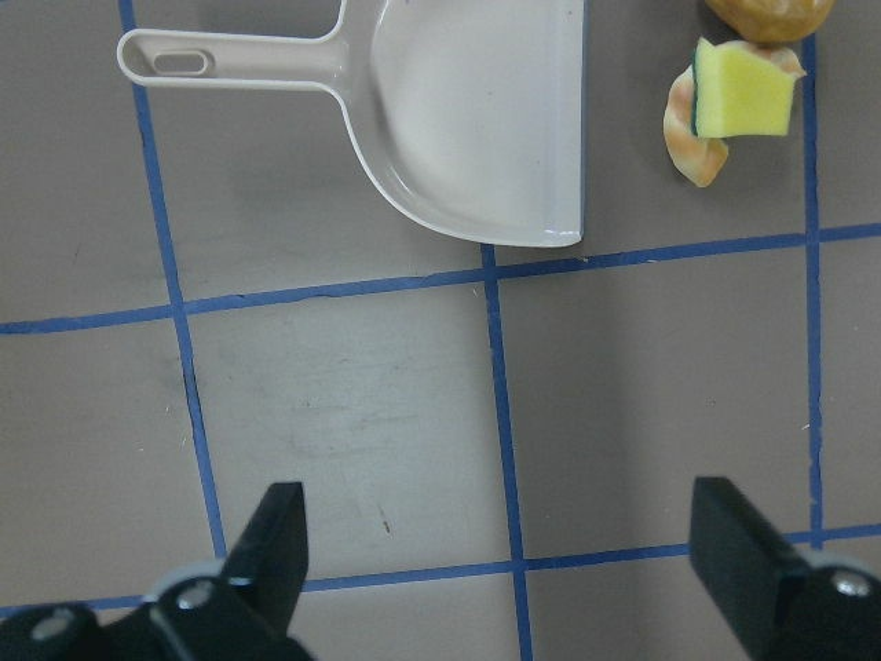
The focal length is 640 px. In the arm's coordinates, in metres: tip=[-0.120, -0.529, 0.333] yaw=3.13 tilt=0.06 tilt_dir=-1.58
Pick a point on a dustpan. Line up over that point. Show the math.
Dustpan: at (460, 95)
Spot straight below the gripper: (477, 314)
Offset right in the image: about -0.011 m
Offset up in the image: about 0.158 m
Image right, in the arm's axes = (cos(yaw), sin(yaw)) = (cos(3.13), sin(3.13)) = (-1.000, 0.012)
Image up, in the arm's axes = (-sin(yaw), cos(yaw)) = (-0.012, -1.000)
Move = offset right * image right + offset up * image up = -0.011 * (-1.000, 0.012) + 0.158 * (-0.012, -1.000) = (0.009, -0.158) m
Goal = tip + move = (-0.120, -0.529) + (0.009, -0.158) = (-0.111, -0.687) m
Distance to move = sqrt(0.009^2 + (-0.158)^2) = 0.158 m
Lined up before moving (within 0.02 m)? 0.158 >= 0.02, so no
